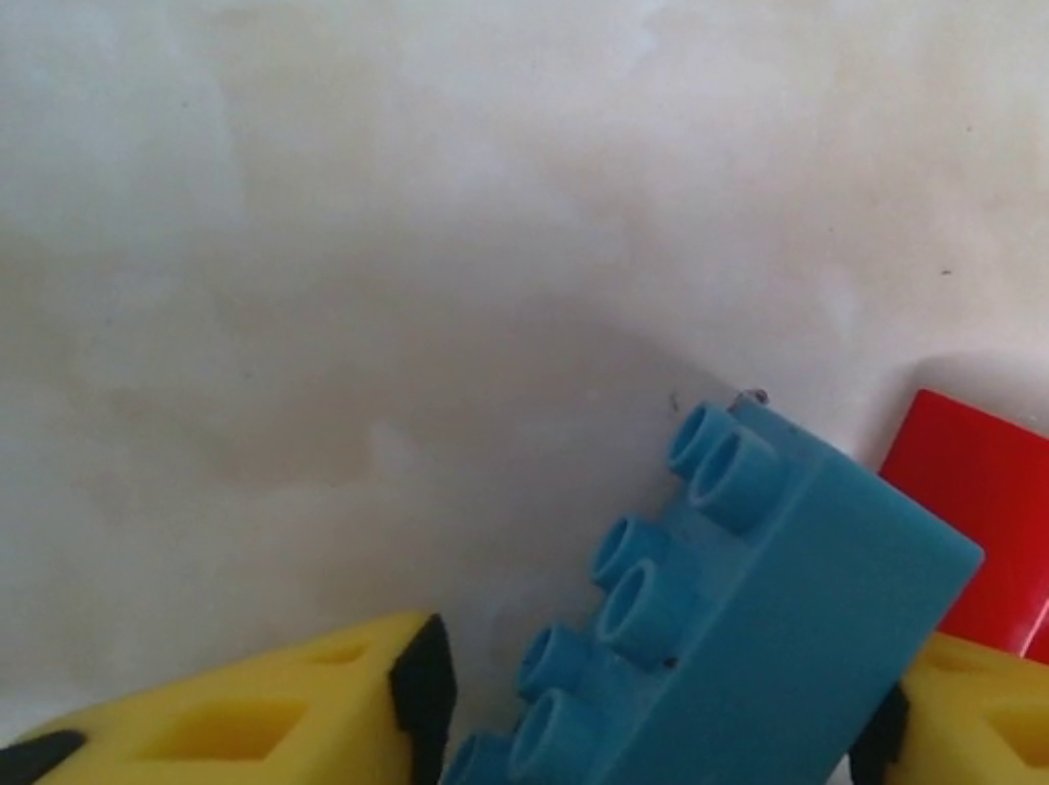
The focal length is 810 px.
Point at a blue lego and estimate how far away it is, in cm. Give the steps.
Location: (686, 722)
Edges: (598, 612), (830, 772)
Size in the image = √((830 - 598)² + (772 - 612)²) = 282 px
Physical size ≈ 2.6 cm
Distance from the camera = focal length × physical size / size in the image = 810 × 2.6 / 282 = 7.5 cm
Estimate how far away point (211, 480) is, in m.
0.092
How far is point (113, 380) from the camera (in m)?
0.088
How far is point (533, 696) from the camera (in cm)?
8.8
